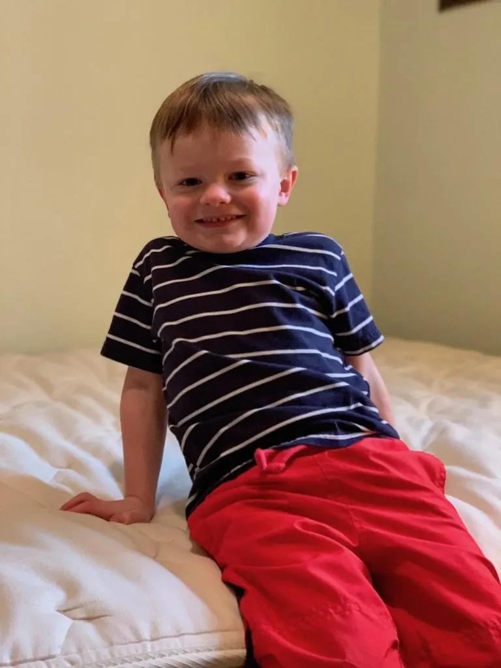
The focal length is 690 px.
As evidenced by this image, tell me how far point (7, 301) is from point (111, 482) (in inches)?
31.8

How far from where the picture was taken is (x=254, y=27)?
1.71 meters

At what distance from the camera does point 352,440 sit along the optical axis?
71 cm

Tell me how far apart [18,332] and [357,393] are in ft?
3.39

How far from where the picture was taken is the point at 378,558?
61 centimetres

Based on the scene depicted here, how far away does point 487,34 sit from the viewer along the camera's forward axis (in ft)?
5.15

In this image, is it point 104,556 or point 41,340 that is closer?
point 104,556

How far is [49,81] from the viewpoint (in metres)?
1.49

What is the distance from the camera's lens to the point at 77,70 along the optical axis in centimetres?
151

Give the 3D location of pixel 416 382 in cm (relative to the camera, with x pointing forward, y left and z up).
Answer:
(128, -31, -9)

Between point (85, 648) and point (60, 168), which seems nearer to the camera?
point (85, 648)

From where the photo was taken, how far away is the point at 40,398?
119 cm

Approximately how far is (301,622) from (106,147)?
50.2 inches

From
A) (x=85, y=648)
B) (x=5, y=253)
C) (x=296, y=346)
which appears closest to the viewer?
(x=85, y=648)

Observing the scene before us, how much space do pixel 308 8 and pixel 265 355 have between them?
1366 mm

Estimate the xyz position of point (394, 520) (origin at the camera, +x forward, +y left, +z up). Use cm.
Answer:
(63, -13, -17)

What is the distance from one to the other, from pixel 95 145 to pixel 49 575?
1.19 meters

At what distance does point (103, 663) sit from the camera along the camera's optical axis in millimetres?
499

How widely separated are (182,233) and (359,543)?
0.39 metres

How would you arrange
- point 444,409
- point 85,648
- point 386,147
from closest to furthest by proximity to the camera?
point 85,648 < point 444,409 < point 386,147

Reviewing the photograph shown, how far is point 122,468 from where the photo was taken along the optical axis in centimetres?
91

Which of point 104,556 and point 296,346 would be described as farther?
point 296,346

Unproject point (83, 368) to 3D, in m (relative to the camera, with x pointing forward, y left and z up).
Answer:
(1.36, 0.33, -0.07)
